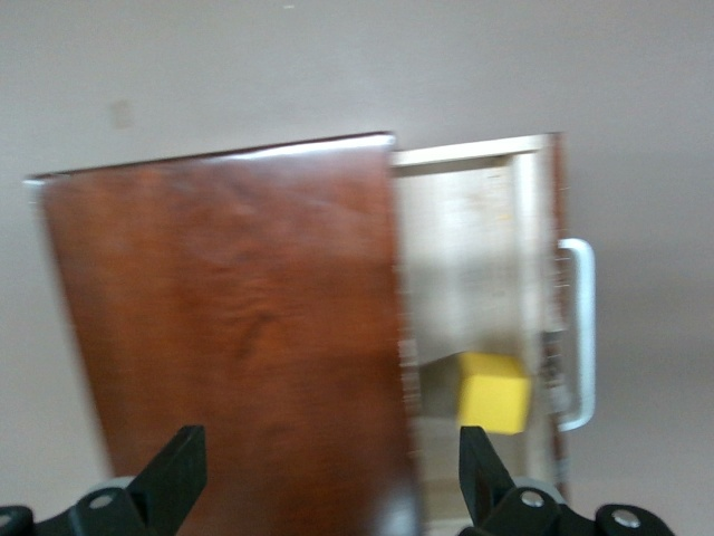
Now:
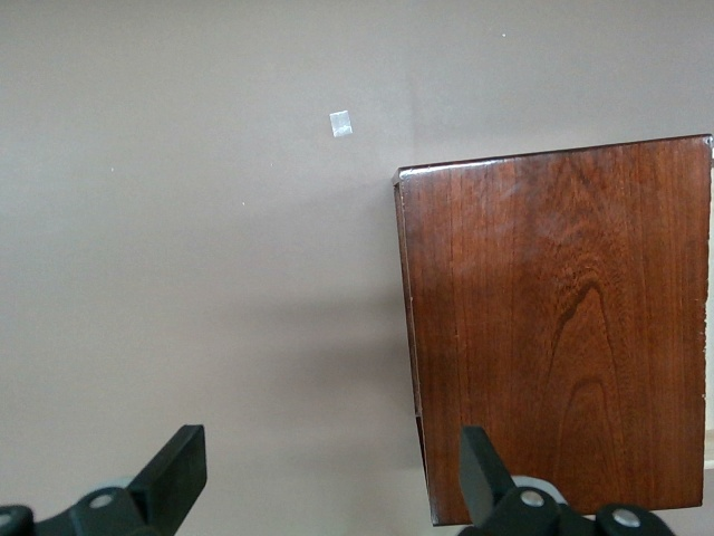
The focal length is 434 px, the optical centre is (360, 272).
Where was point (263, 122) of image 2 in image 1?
[46, 116]
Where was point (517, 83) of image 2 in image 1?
[310, 67]
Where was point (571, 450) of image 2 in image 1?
[270, 505]
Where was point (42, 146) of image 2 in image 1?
out of view
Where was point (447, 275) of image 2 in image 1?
[103, 300]
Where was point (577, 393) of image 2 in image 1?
[266, 441]
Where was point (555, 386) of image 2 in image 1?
[240, 432]
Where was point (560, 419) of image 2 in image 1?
[252, 469]
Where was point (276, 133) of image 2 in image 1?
[60, 128]
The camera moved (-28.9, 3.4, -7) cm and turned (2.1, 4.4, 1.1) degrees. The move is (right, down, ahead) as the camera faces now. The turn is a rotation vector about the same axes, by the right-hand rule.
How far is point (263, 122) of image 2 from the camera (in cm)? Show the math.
Same point in image 1: (46, 116)
Lens distortion: small
With the camera's turn undone = (46, 116) rotated by (-2.1, -4.4, -1.1) degrees = (-6, 131)
Disparity in x = -6 − 263 = -269 px
Pixels from centre = -6 − 360 = -366 px
Depth = (focal length × move right − pixels from centre × move ahead) ÷ disparity = (434 × (-28.9) − (-366) × (-7)) ÷ (-269) = (-12542.6 − 2562) ÷ (-269) = -15104.6 ÷ (-269) = 56.2 cm
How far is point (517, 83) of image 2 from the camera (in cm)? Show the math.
Same point in image 1: (310, 67)
Lens distortion: small
With the camera's turn undone = (310, 67) rotated by (-2.1, -4.4, -1.1) degrees = (273, 85)
Disparity in x = 273 − 517 = -244 px
Pixels from centre = 273 − 360 = -87 px
Depth = (focal length × move right − pixels from centre × move ahead) ÷ disparity = (434 × (-28.9) − (-87) × (-7)) ÷ (-244) = (-12542.6 − 609) ÷ (-244) = -13151.6 ÷ (-244) = 53.9 cm
